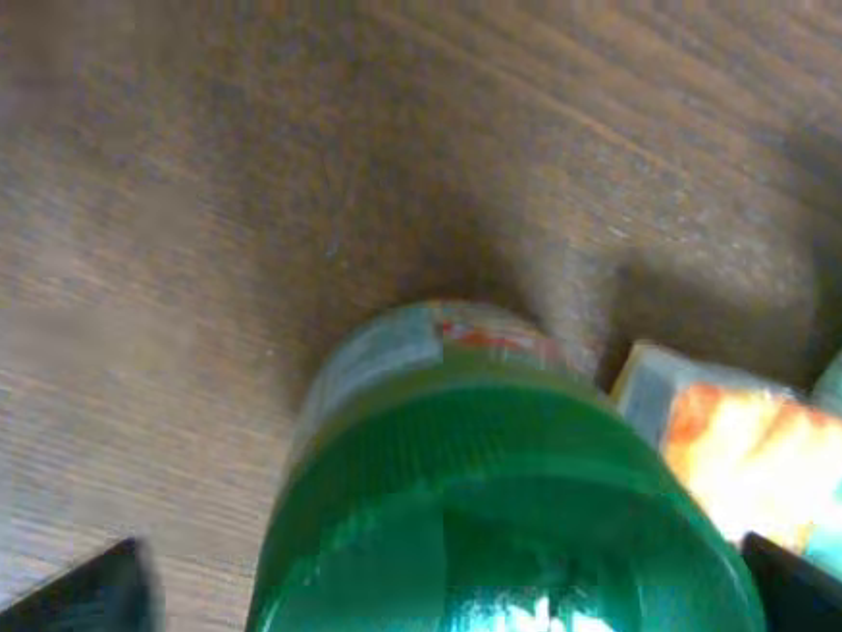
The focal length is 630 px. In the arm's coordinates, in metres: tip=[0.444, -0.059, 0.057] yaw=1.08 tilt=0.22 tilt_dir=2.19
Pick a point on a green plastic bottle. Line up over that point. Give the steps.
Green plastic bottle: pixel (496, 557)
Where the gripper would land: (439, 569)
Gap right in the image ≈ 0.004 m
Gap up in the image ≈ 0.017 m
Image right, in the arm's axes = (cos(yaw), sin(yaw)) = (cos(1.08), sin(1.08)) = (0.471, 0.882)
Image up, in the arm's axes = (-sin(yaw), cos(yaw)) = (-0.882, 0.471)
Move = gap right × image right + gap up × image up = 0.004 × (0.471, 0.882) + 0.017 × (-0.882, 0.471) = (-0.013, 0.012) m
New position = tip + move = (0.444, -0.059) + (-0.013, 0.012) = (0.431, -0.047) m
Length of the move = √((-0.013)² + 0.012²) = 0.018 m
Lined up before the move (within 0.02 m)? 0.018 < 0.02, so yes
